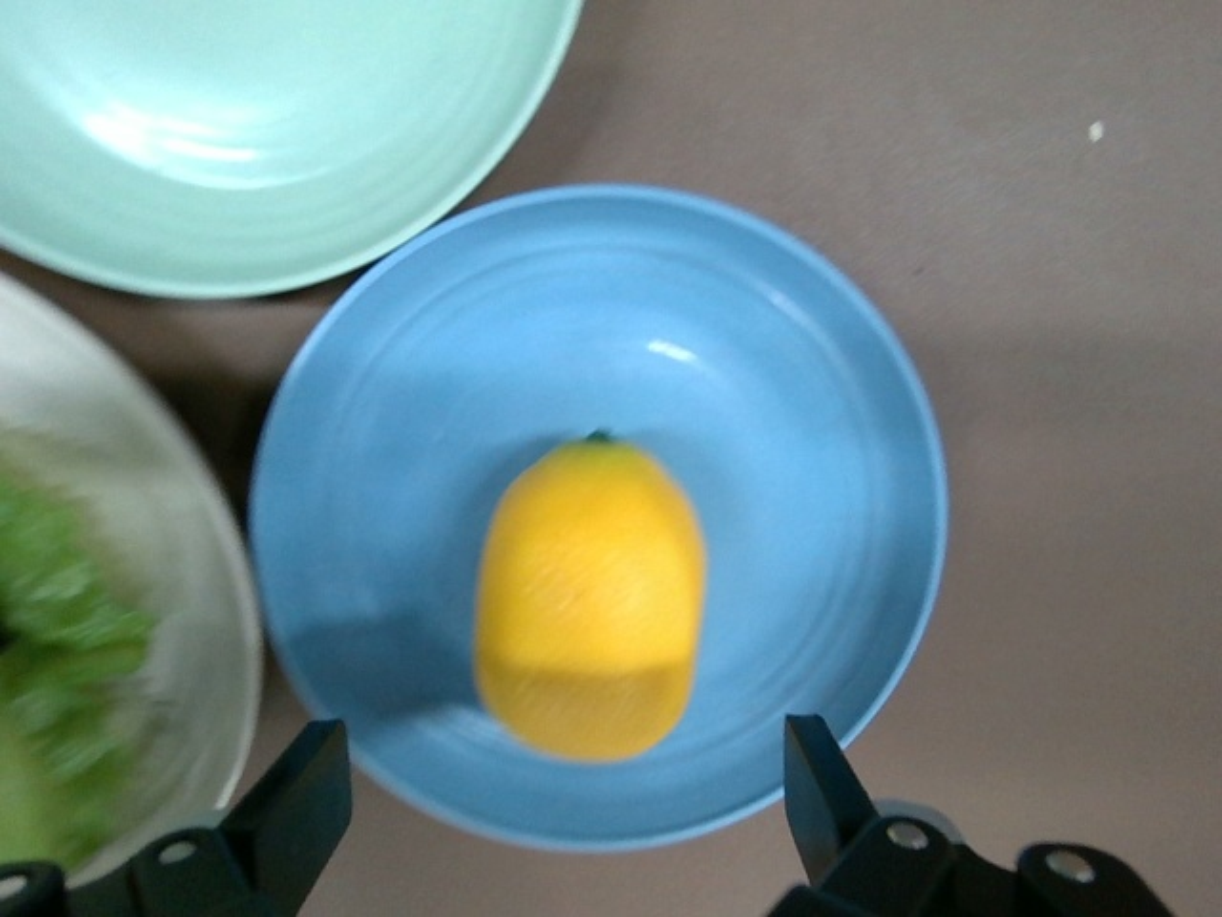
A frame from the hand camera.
1. Can u tell how long the lemon @ (589, 598) is
Measure in cm. Tell me briefly.
Taking its longest dimension, the lemon @ (589, 598) measures about 8.3 cm.
2. Width across the lemon @ (589, 598), please. Measure in cm. Tell me briefly.
Width-wise, the lemon @ (589, 598) comes in at 5.8 cm.
3. closer one? the blue plate @ (802, 402) / the lemon @ (589, 598)
Tell me briefly.
Depth-wise, of the blue plate @ (802, 402) and the lemon @ (589, 598), the nearer is the lemon.
